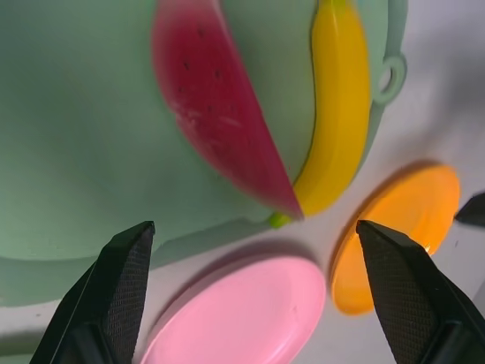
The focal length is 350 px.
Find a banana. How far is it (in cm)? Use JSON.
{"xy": [339, 48], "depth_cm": 20.3}
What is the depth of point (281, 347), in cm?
34.7
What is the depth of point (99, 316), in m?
0.078
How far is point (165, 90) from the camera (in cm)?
16.5
